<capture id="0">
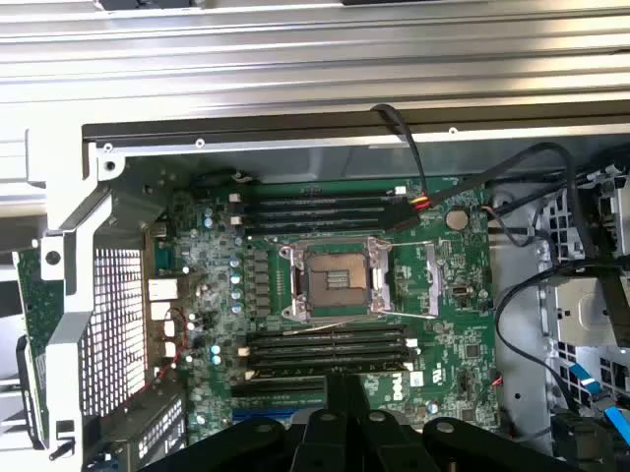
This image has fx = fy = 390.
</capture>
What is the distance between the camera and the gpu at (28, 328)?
0.284 m
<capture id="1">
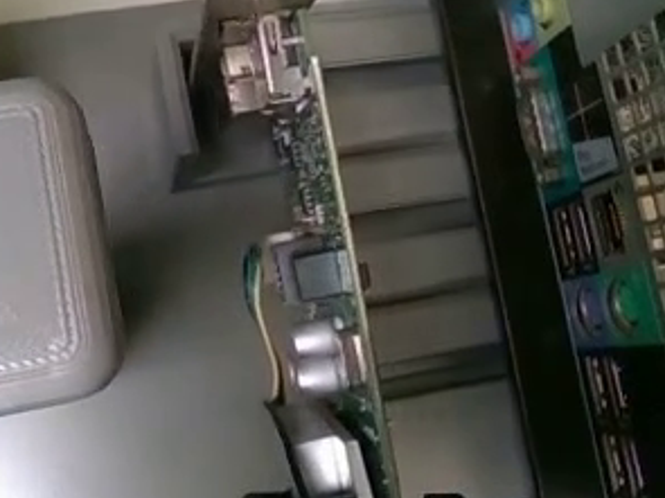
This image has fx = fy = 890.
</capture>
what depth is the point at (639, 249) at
0.183 m
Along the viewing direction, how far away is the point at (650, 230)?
0.179 m
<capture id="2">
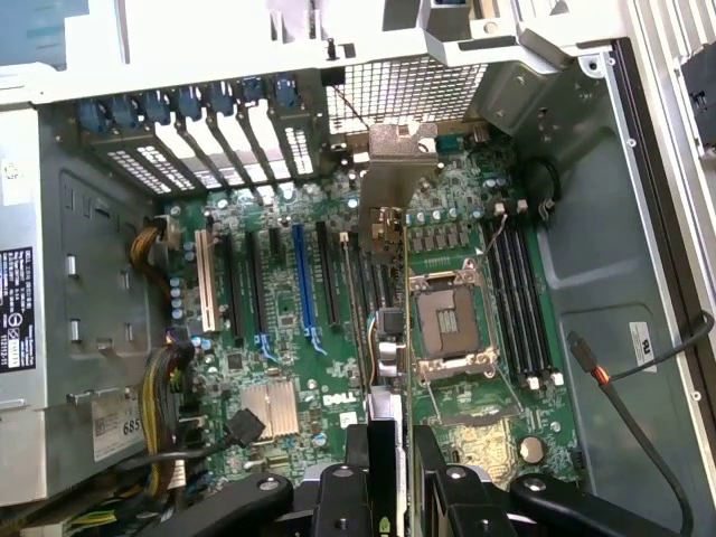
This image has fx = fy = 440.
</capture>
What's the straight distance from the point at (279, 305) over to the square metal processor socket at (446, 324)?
0.144 m
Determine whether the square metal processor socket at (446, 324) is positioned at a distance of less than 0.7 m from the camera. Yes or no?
yes
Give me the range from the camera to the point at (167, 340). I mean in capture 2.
0.342 m
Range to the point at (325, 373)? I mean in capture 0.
0.343 m
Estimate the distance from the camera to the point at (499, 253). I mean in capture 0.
0.367 m
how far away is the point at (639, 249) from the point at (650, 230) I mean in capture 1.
0.006 m
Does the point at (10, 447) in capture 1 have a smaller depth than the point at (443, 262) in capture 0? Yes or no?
yes
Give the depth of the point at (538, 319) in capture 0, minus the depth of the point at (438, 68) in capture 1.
0.133 m
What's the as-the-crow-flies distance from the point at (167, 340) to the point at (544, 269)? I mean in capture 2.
0.318 m
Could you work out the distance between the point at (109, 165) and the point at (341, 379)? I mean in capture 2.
0.241 m
